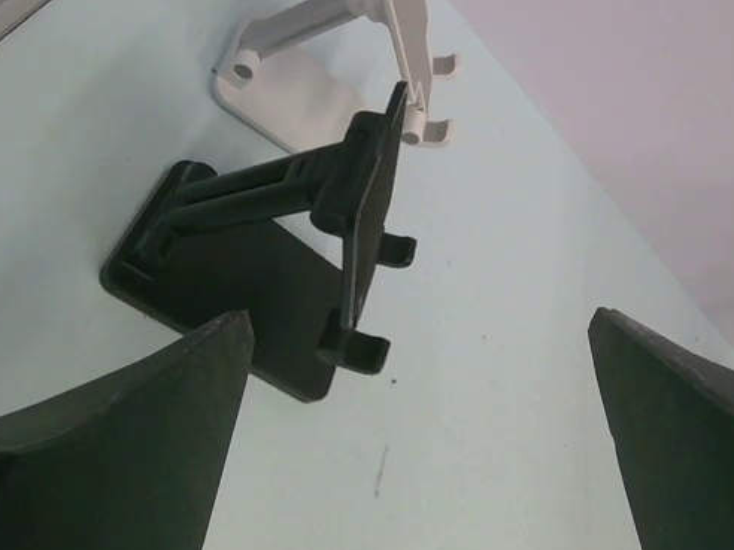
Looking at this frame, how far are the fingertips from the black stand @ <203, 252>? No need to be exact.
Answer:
Around 139 mm.
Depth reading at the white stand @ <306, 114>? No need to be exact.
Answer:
Around 324 mm.
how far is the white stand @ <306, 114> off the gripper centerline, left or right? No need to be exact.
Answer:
Left: 64 mm.
